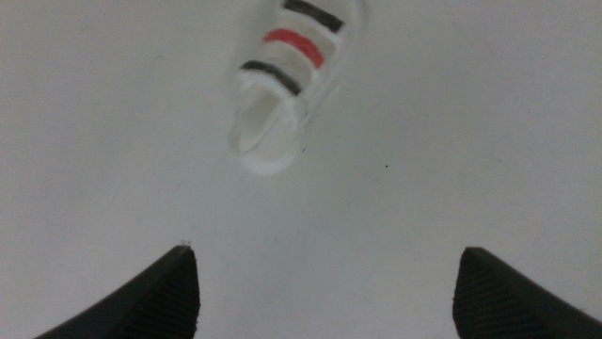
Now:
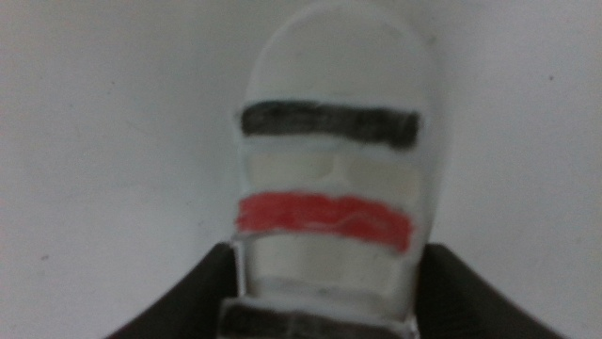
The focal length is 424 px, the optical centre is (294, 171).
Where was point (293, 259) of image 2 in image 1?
[273, 55]
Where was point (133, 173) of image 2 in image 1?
[214, 32]
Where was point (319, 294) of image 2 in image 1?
[277, 69]
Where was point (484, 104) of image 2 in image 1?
[373, 42]
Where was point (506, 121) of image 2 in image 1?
[379, 52]
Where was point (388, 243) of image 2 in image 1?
[308, 62]
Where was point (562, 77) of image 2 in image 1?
[405, 39]
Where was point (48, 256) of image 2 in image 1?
[156, 62]
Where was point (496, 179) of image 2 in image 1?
[368, 76]
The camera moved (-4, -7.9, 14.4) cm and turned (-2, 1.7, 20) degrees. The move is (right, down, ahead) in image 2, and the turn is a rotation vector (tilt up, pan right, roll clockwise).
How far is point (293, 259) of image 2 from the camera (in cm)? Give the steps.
In image 1: (273, 55)
Lens distortion: small
Without the rotation = (273, 55) rotated by (2, -1.7, -20) degrees = (219, 55)
Parallax in y = 55 − 259 = -204 px
Pixels from centre = 55 − 171 = -116 px
Depth = (focal length × move down − pixels from centre × move ahead) / parallax = (424 × (-7.9) − (-116) × 14.4) / (-204) = (-3349.6 − (-1670.4)) / (-204) = -1679.2 / (-204) = 8.2 cm
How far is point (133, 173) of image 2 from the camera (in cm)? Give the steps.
In image 1: (214, 32)
Lens distortion: small
Without the rotation = (214, 32) rotated by (2, -1.7, -20) degrees = (154, 53)
Parallax in y = 53 − 173 = -120 px
Pixels from centre = 53 − 171 = -118 px
Depth = (focal length × move down − pixels from centre × move ahead) / parallax = (424 × (-7.9) − (-118) × 14.4) / (-120) = (-3349.6 − (-1699.2)) / (-120) = -1650.4 / (-120) = 13.8 cm
